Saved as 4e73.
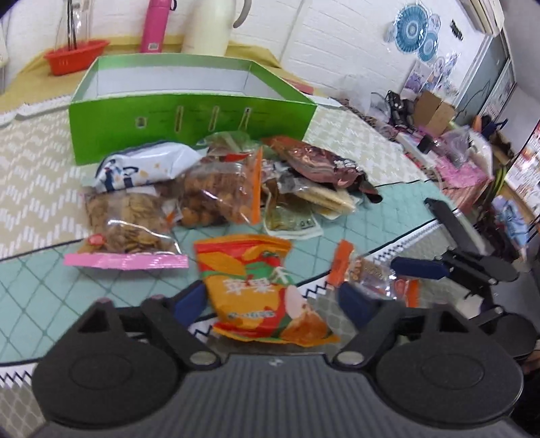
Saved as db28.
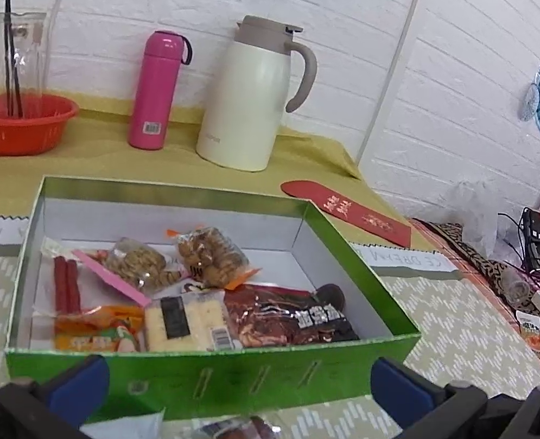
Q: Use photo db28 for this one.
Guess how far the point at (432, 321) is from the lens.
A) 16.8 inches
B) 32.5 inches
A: A
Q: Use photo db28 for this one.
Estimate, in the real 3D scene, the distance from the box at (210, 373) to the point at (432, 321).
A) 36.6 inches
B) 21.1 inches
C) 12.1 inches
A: C
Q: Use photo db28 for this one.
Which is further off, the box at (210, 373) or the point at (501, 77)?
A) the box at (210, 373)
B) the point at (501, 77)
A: B
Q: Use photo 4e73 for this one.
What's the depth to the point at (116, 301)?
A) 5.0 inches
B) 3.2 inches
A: A
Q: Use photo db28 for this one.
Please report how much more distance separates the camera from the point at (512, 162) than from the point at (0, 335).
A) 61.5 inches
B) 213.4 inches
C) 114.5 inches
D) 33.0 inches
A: D
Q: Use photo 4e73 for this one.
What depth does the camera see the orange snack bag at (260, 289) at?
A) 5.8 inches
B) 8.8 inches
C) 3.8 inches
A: A
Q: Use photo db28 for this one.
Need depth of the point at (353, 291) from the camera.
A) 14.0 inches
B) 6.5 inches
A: A
